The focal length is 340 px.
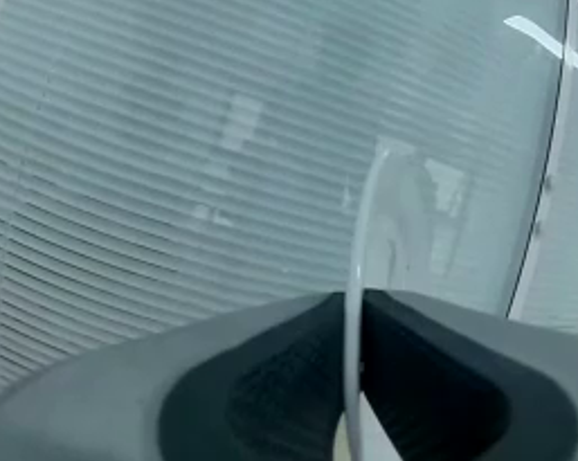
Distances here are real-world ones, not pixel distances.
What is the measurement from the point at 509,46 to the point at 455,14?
137 millimetres

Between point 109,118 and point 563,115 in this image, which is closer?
point 109,118

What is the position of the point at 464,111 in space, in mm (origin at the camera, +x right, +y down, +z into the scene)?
(313, -204, 526)

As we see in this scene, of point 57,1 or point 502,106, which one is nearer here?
point 57,1

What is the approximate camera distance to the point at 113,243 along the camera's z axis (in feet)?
1.720

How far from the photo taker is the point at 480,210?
1.878ft

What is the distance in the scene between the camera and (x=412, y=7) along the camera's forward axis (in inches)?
18.64

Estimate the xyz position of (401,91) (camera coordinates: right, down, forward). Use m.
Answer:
(0.185, -0.229, 0.509)

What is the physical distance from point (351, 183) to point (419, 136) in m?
0.145

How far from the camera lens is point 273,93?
1.619ft

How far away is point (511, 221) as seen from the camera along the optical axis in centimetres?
58.3

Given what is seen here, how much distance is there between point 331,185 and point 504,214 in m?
0.352

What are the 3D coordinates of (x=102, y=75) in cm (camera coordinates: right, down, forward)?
(-29.3, -21.5, 46.2)

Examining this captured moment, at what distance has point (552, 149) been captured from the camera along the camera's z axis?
1.783 ft

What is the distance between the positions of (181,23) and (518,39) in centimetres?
63.6

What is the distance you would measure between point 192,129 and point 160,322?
309 millimetres

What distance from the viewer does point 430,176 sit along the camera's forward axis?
0.549 meters

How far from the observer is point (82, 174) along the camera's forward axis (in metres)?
0.494

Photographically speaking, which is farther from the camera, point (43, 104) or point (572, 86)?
point (572, 86)

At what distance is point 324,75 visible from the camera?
0.493 meters

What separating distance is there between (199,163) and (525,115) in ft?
2.001
